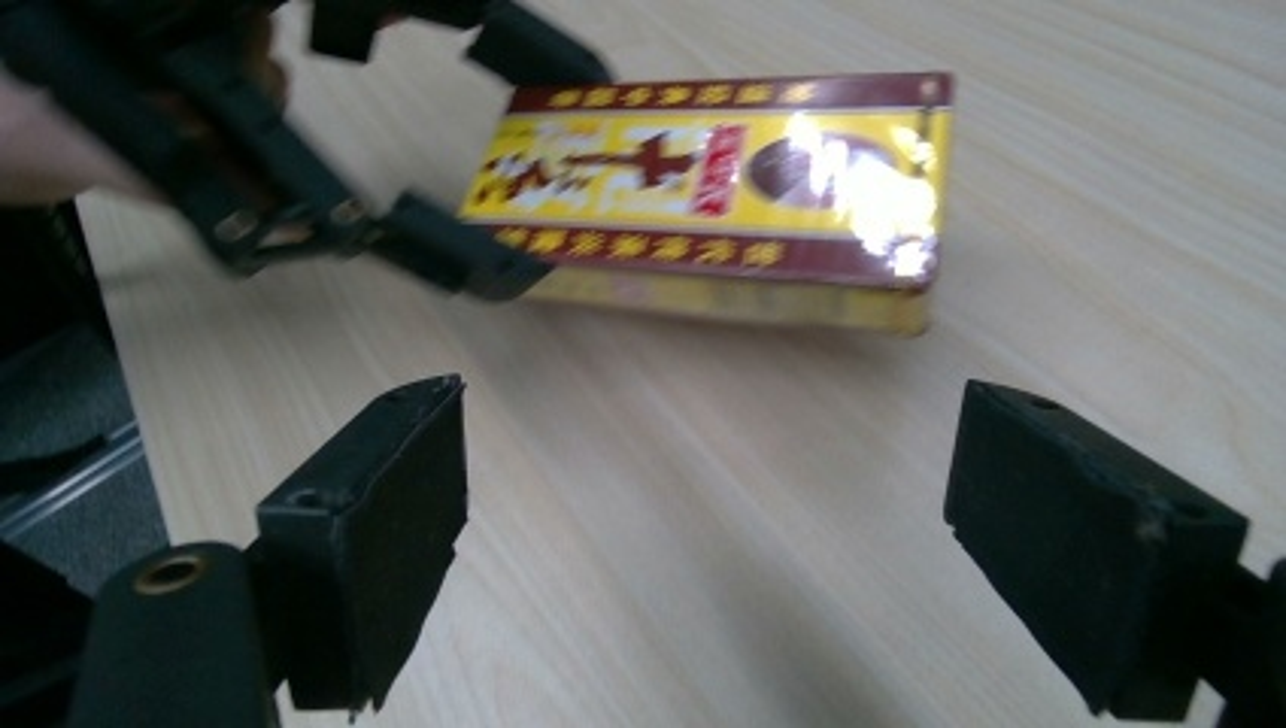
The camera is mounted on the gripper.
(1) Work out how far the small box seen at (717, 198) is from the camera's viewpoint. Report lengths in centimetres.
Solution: Somewhere near 15.6 centimetres.
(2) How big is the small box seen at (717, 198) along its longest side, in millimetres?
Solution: My estimate is 118 millimetres.
